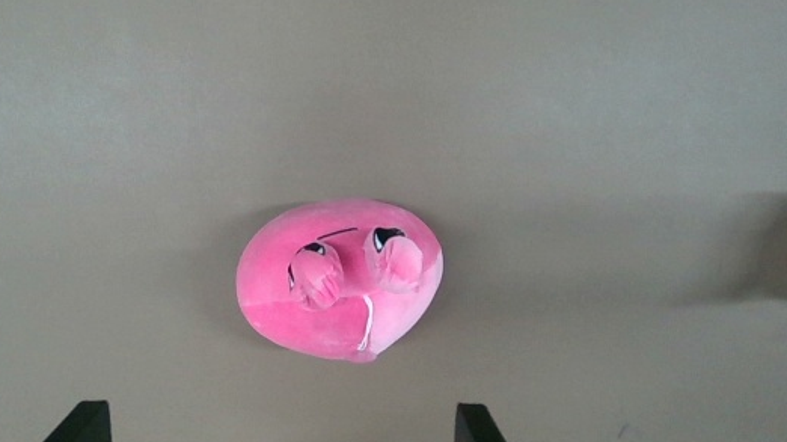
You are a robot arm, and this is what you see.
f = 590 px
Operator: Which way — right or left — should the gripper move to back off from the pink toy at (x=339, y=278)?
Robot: left
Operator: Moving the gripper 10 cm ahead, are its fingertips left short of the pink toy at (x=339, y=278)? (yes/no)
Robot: Yes
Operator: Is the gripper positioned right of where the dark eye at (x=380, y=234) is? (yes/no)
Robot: No
